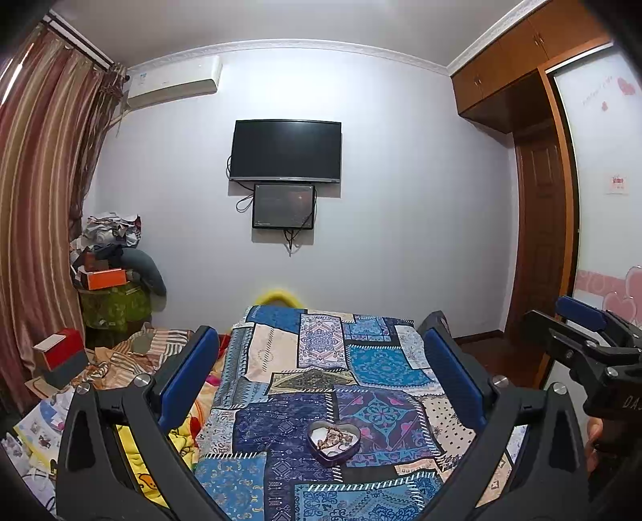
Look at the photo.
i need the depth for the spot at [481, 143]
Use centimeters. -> ~170.3 cm
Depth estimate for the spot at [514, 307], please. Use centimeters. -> ~174.7 cm
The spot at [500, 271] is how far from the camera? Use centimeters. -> ~186.0 cm
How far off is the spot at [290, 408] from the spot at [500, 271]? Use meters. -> ~2.232 m
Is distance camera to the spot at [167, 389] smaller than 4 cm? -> no
